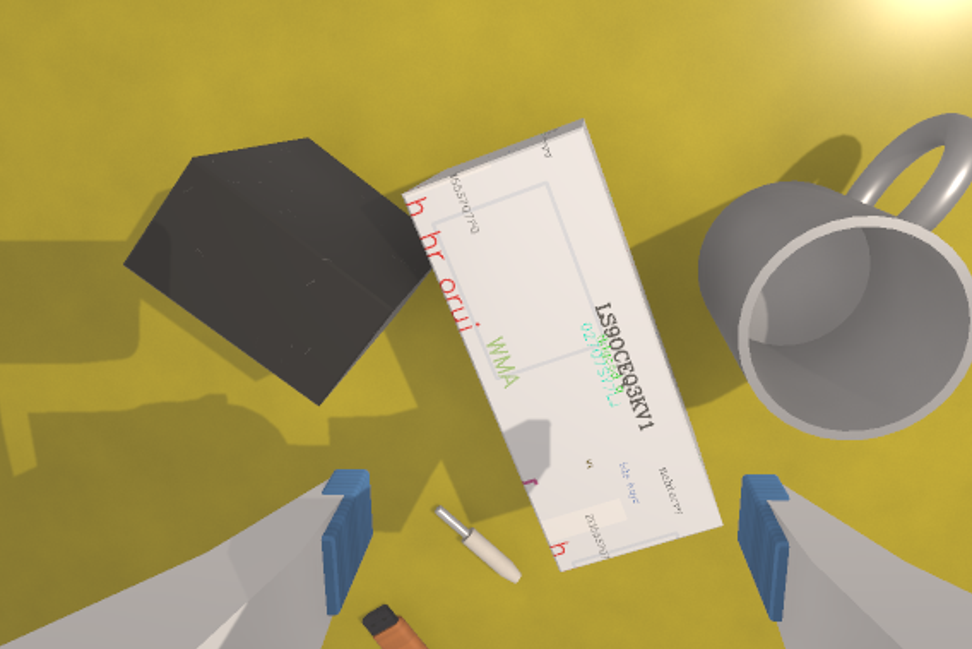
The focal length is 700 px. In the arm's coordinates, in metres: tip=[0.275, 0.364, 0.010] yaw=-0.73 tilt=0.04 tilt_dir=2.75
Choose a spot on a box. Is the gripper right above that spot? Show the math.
Box: pixel (565, 346)
Going straight down, the gripper lands at: (565, 361)
Offset right in the image ≈ 0.000 m
Offset up in the image ≈ 0.005 m
Image right, in the arm's axes = (cos(yaw), sin(yaw)) = (cos(-0.73), sin(-0.73)) = (0.745, -0.667)
Image up, in the arm's axes = (-sin(yaw), cos(yaw)) = (0.667, 0.745)
Move = offset right × image right + offset up × image up = 0.000 × (0.745, -0.667) + 0.005 × (0.667, 0.745) = (0.003, 0.004) m
Target = tip + move = (0.275, 0.364) + (0.003, 0.004) = (0.278, 0.368) m
Distance to move = √(0.003² + 0.004²) = 0.005 m
Lined up (within 0.02 m)? 0.005 < 0.02, so yes
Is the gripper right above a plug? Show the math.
Plug: pixel (481, 547)
Going straight down, the gripper lands at: (565, 361)
Offset right in the image ≈ -0.037 m
Offset up in the image ≈ -0.111 m
Image right, in the arm's axes = (cos(yaw), sin(yaw)) = (cos(-0.73), sin(-0.73)) = (0.745, -0.667)
Image up, in the arm's axes = (-sin(yaw), cos(yaw)) = (0.667, 0.745)
Move = offset right × image right + offset up × image up = -0.037 × (0.745, -0.667) + (-0.111) × (0.667, 0.745) = (-0.102, -0.058) m
Target = tip + move = (0.275, 0.364) + (-0.102, -0.058) = (0.173, 0.306) m
Distance to move = √((-0.102)² + (-0.058)²) = 0.117 m
Lined up (within 0.02 m)? 0.117 ≥ 0.02, so no
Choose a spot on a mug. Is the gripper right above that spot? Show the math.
Mug: pixel (849, 293)
Going straight down, the gripper lands at: (565, 361)
Offset right in the image ≈ 0.108 m
Offset up in the image ≈ 0.005 m
Image right, in the arm's axes = (cos(yaw), sin(yaw)) = (cos(-0.73), sin(-0.73)) = (0.745, -0.667)
Image up, in the arm's axes = (-sin(yaw), cos(yaw)) = (0.667, 0.745)
Move = offset right × image right + offset up × image up = 0.108 × (0.745, -0.667) + 0.005 × (0.667, 0.745) = (0.084, -0.068) m
Target = tip + move = (0.275, 0.364) + (0.084, -0.068) = (0.359, 0.296) m
Distance to move = √(0.084² + (-0.068)²) = 0.108 m
Lined up (within 0.02 m)? 0.108 ≥ 0.02, so no
